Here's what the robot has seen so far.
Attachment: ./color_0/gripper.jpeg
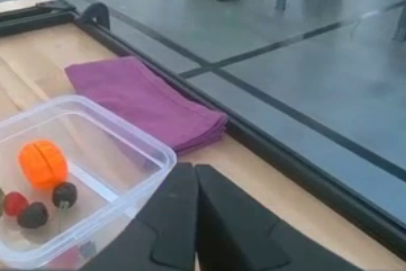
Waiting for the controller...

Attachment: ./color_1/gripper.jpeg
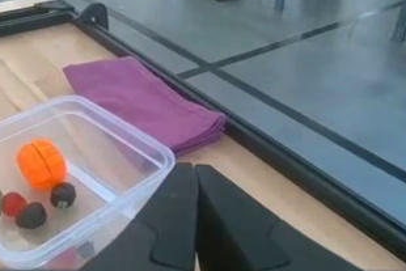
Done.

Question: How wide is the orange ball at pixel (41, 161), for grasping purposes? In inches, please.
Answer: 1.7 inches

